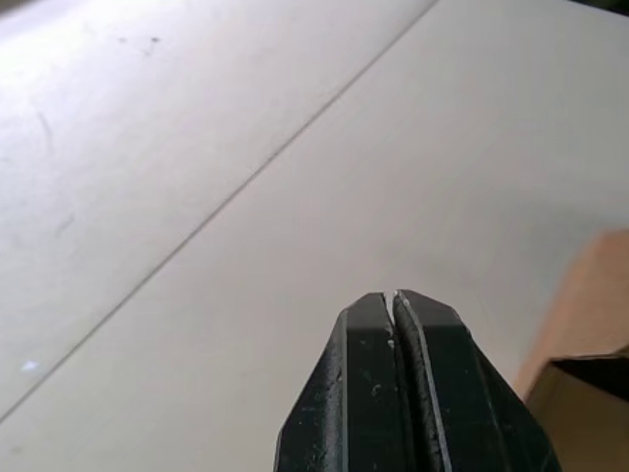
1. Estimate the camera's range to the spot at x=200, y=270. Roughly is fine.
27 centimetres
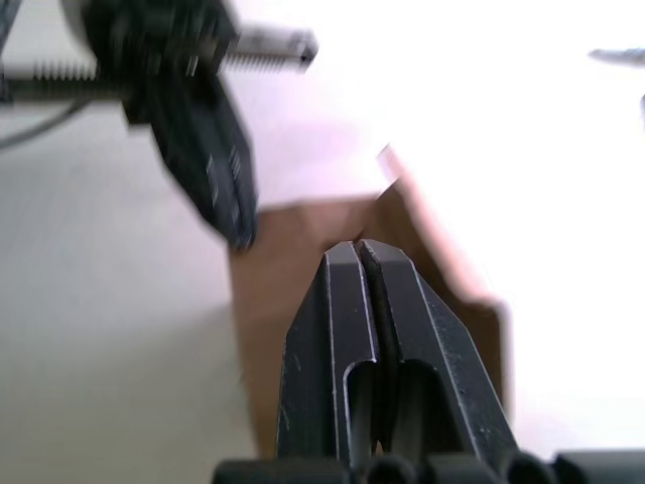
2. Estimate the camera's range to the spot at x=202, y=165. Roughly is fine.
13 centimetres
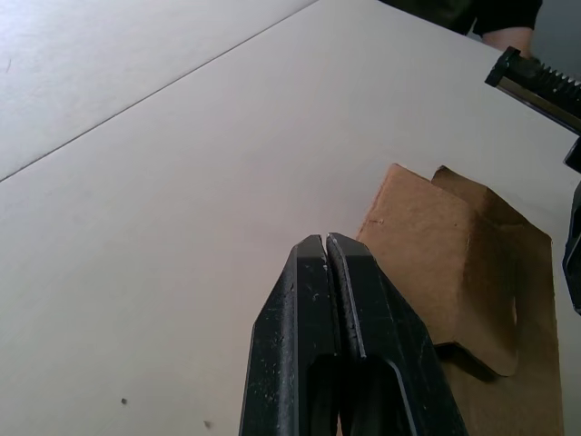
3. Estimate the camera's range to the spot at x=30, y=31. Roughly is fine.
26 centimetres
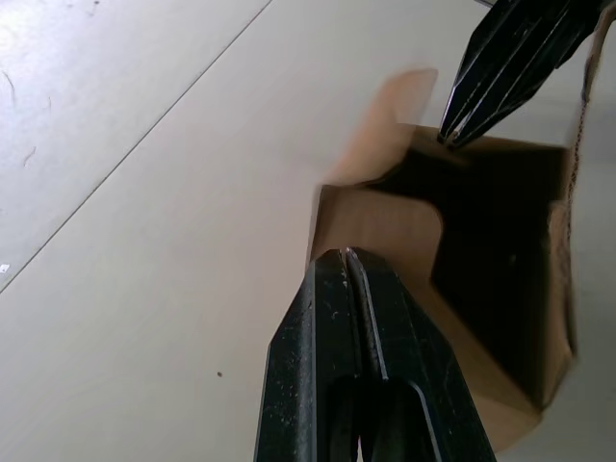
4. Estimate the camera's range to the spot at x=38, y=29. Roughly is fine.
31 centimetres
